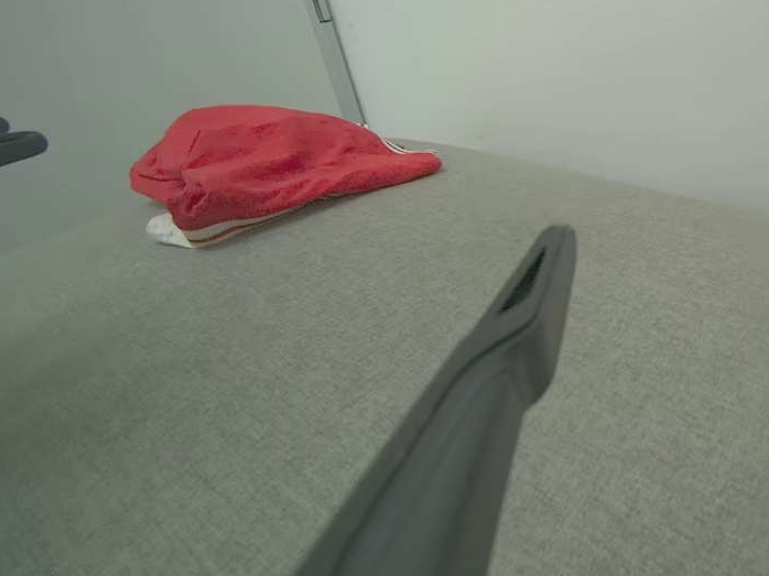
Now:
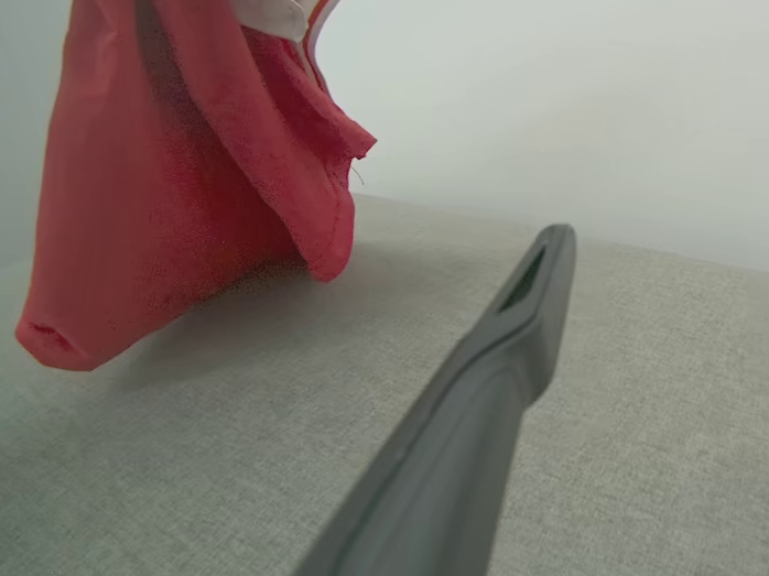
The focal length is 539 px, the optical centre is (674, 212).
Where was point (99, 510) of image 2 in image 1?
[129, 511]
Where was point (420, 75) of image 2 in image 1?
[520, 18]
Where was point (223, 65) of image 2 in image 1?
moved
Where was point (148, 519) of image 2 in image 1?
[177, 531]
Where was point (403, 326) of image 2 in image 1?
[493, 298]
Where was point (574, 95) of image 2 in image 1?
[688, 35]
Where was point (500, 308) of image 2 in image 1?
on the gripper
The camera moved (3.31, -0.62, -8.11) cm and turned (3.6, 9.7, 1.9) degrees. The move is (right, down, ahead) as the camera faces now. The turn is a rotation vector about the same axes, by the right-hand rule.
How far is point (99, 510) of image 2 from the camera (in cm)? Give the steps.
Match in image 1: (129, 511)
Lens distortion: too large to triangulate
Estimated depth ≈ 22.1 cm
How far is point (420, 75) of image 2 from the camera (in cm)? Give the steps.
Match in image 1: (520, 18)
Lens distortion: small
Without the rotation = (520, 18) rotated by (-3.6, -9.7, -1.9) degrees = (413, 51)
Parallax in y = 51 − 75 = -24 px
Pixels from centre = 51 − 212 = -161 px
Depth = (focal length × move down − pixels from centre × move ahead) ÷ parallax = (539 × (-0.62) − (-161) × (-8.11)) ÷ (-24) = (-334.18 − 1305.71) ÷ (-24) = -1639.89 ÷ (-24) = 68.3 cm
